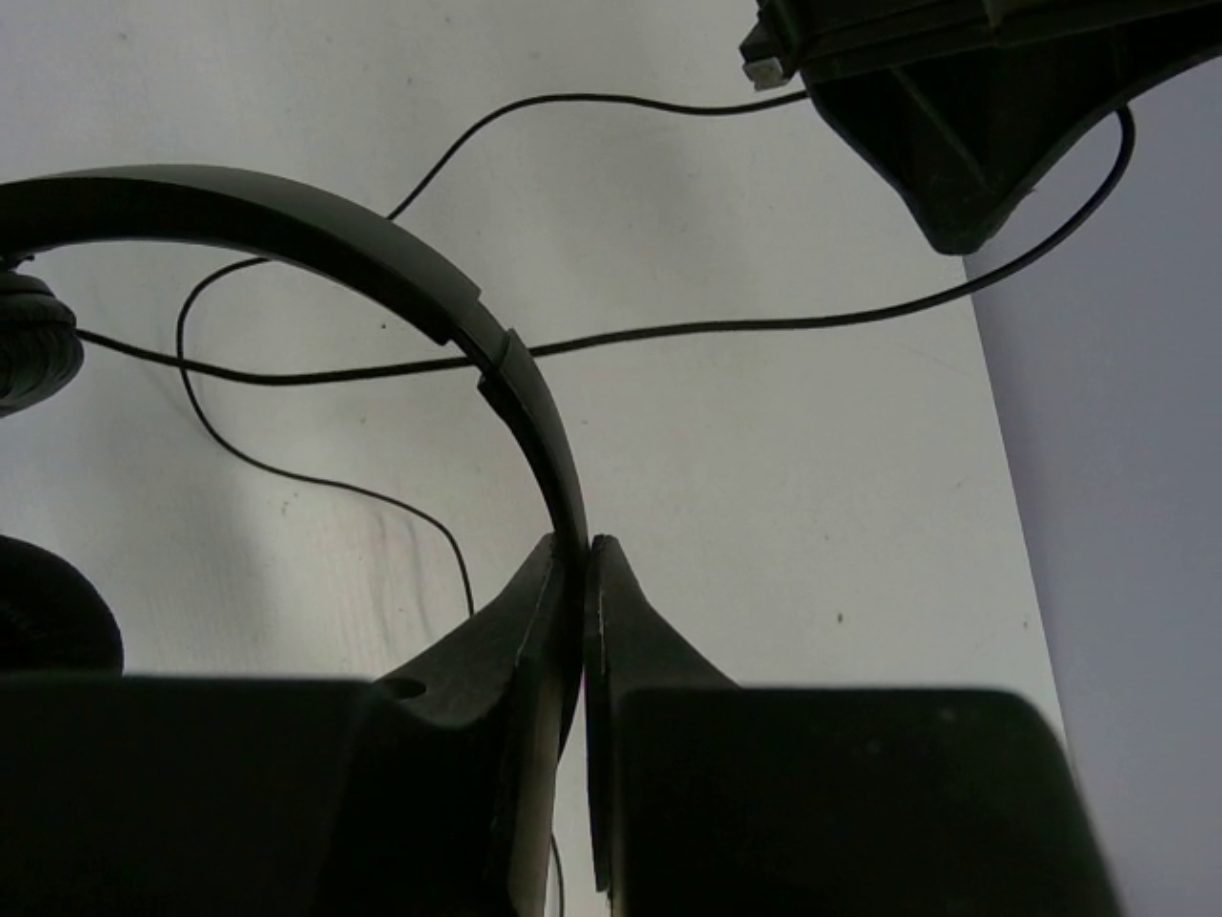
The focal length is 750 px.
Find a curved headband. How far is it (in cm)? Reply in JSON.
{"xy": [273, 218], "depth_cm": 10.5}
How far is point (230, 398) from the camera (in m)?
0.347
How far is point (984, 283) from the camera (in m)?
0.605
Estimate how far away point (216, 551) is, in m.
0.338
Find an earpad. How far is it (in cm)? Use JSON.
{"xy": [41, 348], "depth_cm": 13.0}
